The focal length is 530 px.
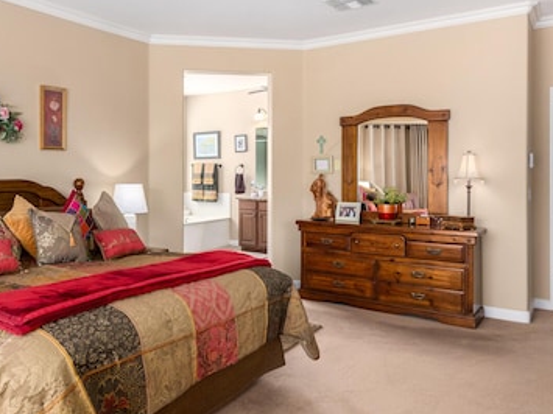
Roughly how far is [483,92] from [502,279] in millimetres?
1672

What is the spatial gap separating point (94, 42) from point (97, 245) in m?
2.09

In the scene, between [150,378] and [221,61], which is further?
[221,61]

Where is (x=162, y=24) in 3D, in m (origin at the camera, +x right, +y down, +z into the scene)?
(-1.10, -1.77, 4.86)

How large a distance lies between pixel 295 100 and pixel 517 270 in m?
2.69

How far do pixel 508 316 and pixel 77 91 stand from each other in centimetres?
429

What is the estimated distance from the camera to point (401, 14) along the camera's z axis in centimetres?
486

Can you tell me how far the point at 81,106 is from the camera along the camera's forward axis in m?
4.52

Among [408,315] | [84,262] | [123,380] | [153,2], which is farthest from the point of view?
[408,315]

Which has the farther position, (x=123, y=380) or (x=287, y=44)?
(x=287, y=44)

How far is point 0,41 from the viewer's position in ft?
12.5

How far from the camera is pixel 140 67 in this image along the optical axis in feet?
16.9

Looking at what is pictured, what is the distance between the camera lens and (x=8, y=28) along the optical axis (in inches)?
152

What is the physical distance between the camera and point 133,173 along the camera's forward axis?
5.10m

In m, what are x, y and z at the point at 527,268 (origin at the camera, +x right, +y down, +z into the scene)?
(2.13, 0.51, 4.90)

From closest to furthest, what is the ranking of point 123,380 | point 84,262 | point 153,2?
1. point 123,380
2. point 84,262
3. point 153,2

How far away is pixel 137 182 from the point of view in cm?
516

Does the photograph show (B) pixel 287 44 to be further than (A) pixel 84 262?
Yes

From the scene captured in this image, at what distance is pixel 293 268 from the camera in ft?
19.5

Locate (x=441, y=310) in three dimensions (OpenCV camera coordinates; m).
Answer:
(1.38, 0.87, 4.79)

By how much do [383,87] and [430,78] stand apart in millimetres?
453

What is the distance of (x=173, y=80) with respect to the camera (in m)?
5.34

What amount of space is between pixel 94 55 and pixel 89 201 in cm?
136
